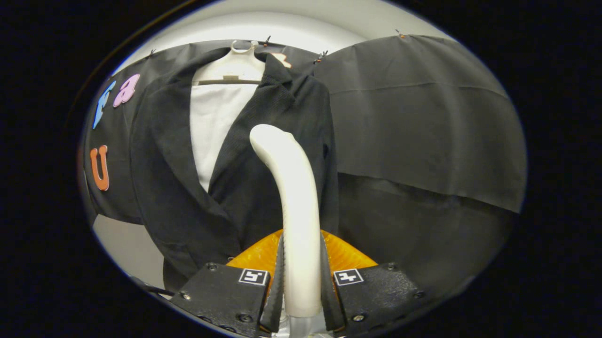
the point at (370, 79) or the jacket at (188, 188) nearer to camera
Answer: jacket at (188, 188)
what depth is the point at (247, 214) at
Report lengths in centimeters.
Answer: 21.1
what is distance of the point at (200, 152) to the camera
Report lengths in centimeters.
Answer: 17.9
How far is the jacket at (188, 188) to the point at (275, 111) in centimeters?
Answer: 18.4
